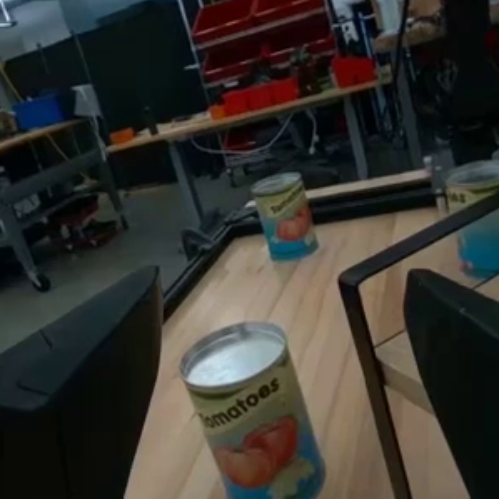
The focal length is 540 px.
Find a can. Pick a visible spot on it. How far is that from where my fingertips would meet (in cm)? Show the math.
Where the fingertips would meet: pixel (297, 298), depth ≈ 11.0 cm
Can: pixel (247, 409), depth ≈ 30.2 cm
Ahead = object depth - fingertip depth = 30.2 - 11.0 = 19.2 cm
Right of the fingertips ≈ -1.0 cm
Down from the fingertips ≈ 9.6 cm
Straight-line distance = √(ahead² + right² + down²) = √(19.2² + (-1.0)² + 9.6²) = 21.5 cm
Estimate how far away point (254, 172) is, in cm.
410.3
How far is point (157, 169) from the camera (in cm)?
486.3
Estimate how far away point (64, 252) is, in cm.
403.0
